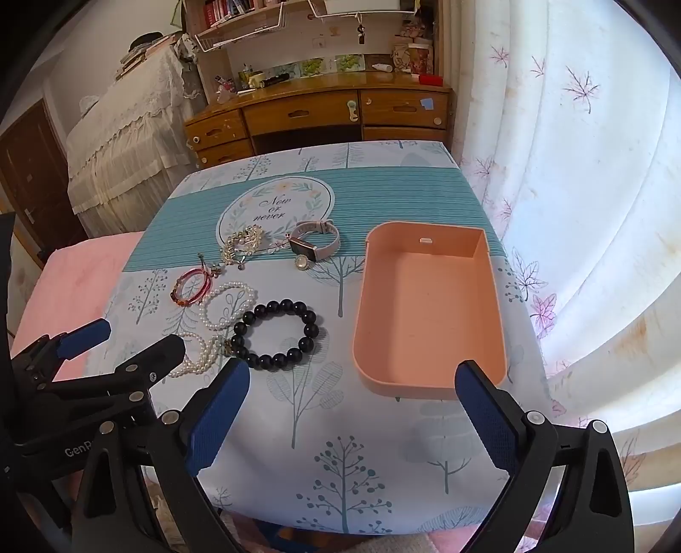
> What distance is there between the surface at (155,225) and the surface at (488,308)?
They're about 25.0 in apart.
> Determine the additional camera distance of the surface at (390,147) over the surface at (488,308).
By about 10.5 in.
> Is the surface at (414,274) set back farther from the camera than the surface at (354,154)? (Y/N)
N
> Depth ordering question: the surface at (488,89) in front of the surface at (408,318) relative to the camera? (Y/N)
N
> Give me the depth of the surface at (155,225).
Roughly 17.6 in.
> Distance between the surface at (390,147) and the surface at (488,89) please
Roughly 13.3 in.
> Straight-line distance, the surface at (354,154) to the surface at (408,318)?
I'd say 15.4 in.
